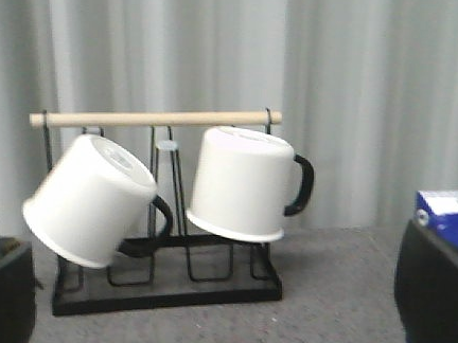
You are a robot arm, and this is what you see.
If the image centre were the origin and the x-axis pointed left, would the ribbed white HOME cup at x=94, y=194's x value be negative or positive?
positive
In photo terms, if a rope tied to the ribbed white HOME cup is pulled rightwards, does the ribbed white HOME cup move away from the centre or toward the centre?
toward the centre
